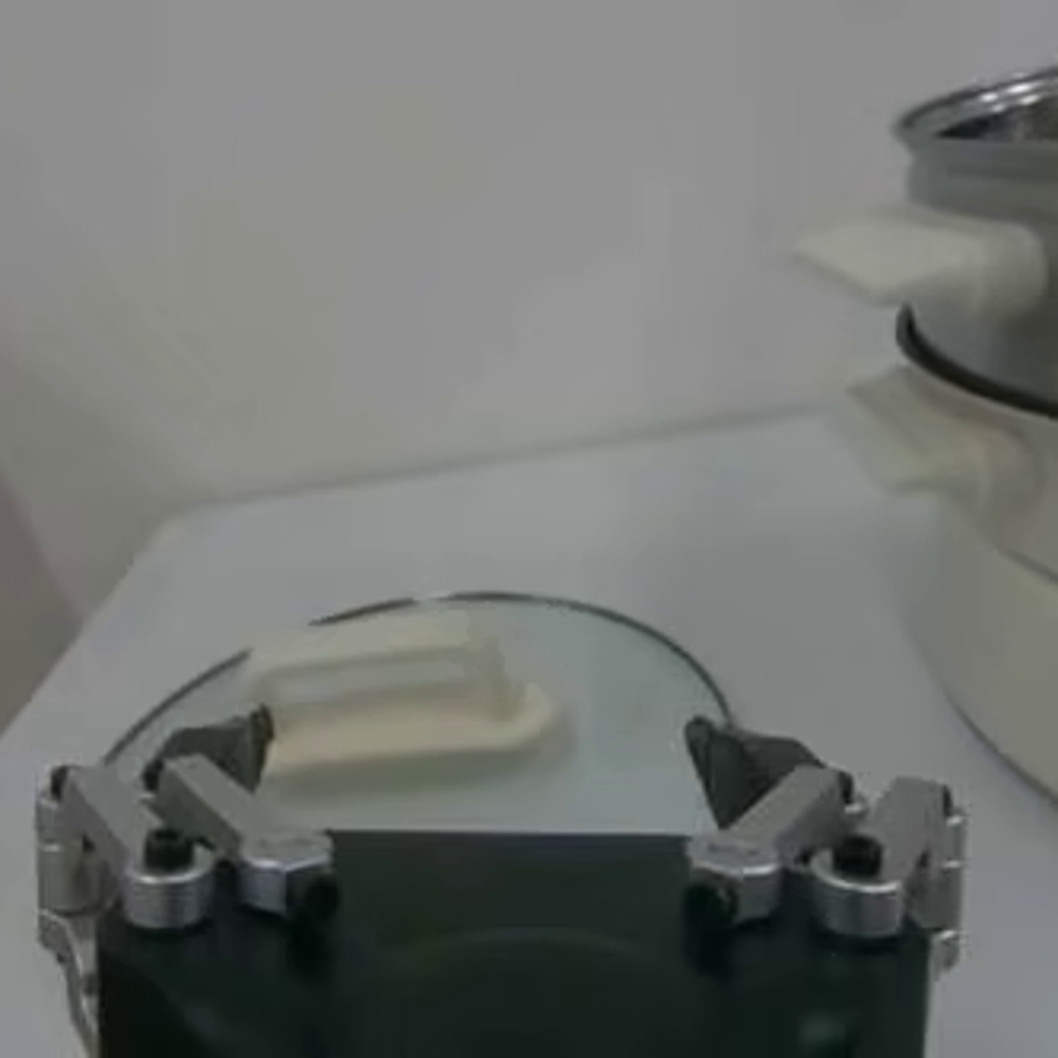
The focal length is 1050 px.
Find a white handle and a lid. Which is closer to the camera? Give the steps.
White handle: pixel (907, 255), depth ≈ 29.6 cm
Lid: pixel (576, 767), depth ≈ 41.9 cm
Compare the depths: 29.6 < 41.9
Closer to the camera: white handle
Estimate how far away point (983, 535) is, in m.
0.341
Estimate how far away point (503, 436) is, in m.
0.726
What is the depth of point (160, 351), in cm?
73.0
